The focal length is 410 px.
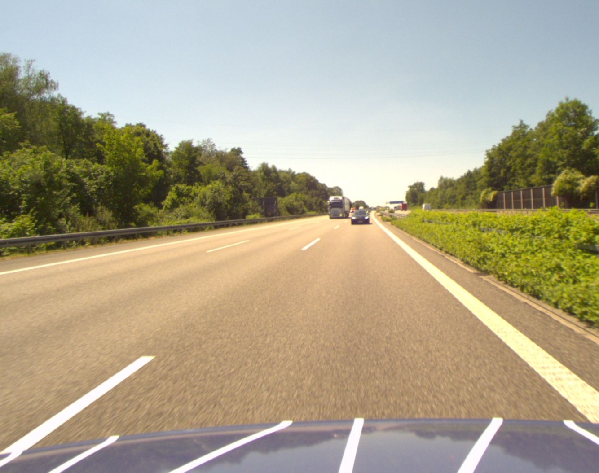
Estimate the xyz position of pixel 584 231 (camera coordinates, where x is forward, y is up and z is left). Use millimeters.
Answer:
(7806, 98, -6031)

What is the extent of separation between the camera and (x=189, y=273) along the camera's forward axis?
1166 centimetres

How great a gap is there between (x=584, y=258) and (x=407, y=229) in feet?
58.6

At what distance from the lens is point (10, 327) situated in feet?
23.1

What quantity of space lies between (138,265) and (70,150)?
5367 centimetres

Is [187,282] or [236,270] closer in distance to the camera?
[187,282]

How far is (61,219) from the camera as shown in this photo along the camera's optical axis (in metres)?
25.3

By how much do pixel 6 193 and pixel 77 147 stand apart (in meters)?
40.5

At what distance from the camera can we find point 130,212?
32.3 metres

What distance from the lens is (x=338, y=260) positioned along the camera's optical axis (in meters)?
13.1

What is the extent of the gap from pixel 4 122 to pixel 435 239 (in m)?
48.6

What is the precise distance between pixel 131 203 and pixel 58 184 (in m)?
8.85

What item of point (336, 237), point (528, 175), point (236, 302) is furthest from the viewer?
point (528, 175)

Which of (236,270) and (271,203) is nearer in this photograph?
(236,270)

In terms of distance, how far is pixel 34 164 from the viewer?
23.5 m

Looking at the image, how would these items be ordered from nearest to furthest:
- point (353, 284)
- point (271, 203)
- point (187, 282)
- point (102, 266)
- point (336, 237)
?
point (353, 284)
point (187, 282)
point (102, 266)
point (336, 237)
point (271, 203)

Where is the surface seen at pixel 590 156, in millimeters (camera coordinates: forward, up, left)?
(45215, 9839, -35986)

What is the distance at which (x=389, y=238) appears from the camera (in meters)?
21.6

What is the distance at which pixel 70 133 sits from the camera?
61479 mm

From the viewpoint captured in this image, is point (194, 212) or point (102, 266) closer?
point (102, 266)

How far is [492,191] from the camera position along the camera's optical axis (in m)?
73.0

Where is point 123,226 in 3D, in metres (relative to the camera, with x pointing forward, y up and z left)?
(29.22, 0.71, 11.34)

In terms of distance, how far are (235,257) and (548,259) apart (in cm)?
1077
